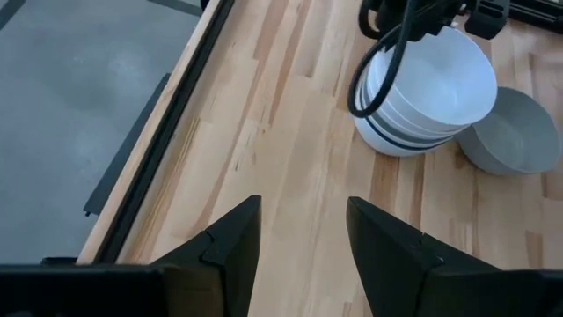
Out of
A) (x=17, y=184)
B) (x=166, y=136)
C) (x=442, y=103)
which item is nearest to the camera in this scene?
(x=442, y=103)

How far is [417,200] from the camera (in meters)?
0.461

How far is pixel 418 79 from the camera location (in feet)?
1.271

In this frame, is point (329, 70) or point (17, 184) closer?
point (329, 70)

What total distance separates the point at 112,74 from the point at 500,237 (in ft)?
5.422

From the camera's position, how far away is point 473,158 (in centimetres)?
48.2

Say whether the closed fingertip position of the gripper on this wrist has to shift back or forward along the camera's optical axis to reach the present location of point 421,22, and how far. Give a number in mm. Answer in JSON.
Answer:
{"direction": "forward", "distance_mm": 184}

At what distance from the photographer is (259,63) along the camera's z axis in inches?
20.07

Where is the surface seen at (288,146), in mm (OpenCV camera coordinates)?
(8, -23, 461)

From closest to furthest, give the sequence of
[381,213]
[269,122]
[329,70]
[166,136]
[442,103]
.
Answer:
[381,213] < [442,103] < [166,136] < [269,122] < [329,70]

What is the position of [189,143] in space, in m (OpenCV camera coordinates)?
(-0.145, -0.027, 0.439)

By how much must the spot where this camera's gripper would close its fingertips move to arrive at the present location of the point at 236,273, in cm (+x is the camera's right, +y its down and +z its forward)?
(-2.1, 0.7, -4.3)

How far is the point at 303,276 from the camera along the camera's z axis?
397mm

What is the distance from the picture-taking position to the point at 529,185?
0.501 m

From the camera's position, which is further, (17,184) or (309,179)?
(17,184)

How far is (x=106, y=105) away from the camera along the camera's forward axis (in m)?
1.359

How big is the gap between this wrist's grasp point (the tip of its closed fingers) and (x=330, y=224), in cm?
33.2

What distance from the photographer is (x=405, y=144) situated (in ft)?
1.286

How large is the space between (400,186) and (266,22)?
389 mm

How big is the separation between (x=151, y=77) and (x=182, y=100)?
1165mm

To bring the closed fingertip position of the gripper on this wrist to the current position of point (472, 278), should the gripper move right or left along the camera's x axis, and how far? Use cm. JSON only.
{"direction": "right", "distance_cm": 2.2}

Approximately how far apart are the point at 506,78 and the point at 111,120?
148.3 centimetres

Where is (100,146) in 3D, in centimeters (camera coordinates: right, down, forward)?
(-83.1, -6.5, 128.5)

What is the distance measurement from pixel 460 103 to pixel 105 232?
0.501 meters

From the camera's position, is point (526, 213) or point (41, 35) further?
point (41, 35)

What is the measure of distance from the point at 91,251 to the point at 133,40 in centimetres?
149.6

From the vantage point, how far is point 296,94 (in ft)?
1.634
